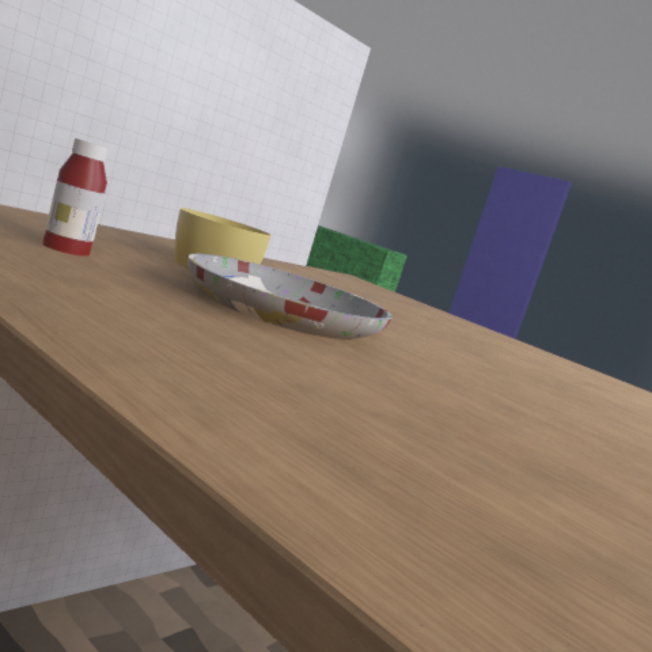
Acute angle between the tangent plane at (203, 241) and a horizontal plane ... 83°
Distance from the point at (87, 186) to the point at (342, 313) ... 263 millimeters
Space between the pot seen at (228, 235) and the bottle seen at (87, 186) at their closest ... 116 millimeters
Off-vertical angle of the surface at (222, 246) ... 7°
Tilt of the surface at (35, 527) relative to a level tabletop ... 90°
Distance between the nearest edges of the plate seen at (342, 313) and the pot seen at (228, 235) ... 15 millimeters
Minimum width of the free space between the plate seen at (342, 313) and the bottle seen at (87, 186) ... 91 millimeters
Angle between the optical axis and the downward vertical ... 80°
